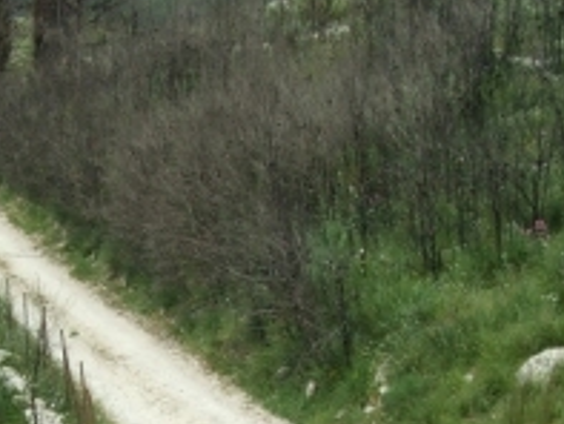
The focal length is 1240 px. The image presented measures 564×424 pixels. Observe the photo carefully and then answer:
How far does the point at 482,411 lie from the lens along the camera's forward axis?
1544 centimetres

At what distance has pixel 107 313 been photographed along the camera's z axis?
2440cm

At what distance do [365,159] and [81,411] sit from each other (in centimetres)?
857

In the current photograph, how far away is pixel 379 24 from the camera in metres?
28.7

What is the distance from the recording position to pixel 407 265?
19886 mm

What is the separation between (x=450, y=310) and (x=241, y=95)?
7572 mm

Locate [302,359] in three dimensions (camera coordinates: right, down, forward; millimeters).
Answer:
(287, 2236, 18949)

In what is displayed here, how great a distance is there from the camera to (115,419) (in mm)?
18503

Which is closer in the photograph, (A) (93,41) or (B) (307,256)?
(B) (307,256)

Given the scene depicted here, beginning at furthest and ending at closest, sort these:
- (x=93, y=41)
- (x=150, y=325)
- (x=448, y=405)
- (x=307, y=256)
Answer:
1. (x=93, y=41)
2. (x=150, y=325)
3. (x=307, y=256)
4. (x=448, y=405)

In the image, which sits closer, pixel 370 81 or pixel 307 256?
pixel 307 256

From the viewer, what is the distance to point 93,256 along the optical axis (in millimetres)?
27962

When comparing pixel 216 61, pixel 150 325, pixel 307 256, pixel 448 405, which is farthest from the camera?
pixel 216 61

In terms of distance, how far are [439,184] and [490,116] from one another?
2622 millimetres

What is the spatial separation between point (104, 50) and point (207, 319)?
15.3 m

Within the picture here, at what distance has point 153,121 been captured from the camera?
2641 cm

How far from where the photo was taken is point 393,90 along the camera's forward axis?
2238 cm

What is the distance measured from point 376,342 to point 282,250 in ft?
7.34

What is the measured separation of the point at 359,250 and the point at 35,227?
13550 mm

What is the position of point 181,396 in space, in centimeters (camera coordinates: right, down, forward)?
(-158, 290, 1947)

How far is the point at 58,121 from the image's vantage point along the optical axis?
1277 inches

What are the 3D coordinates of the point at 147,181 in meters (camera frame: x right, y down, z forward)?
(-2.69, -0.60, 24.61)

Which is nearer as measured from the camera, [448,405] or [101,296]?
[448,405]
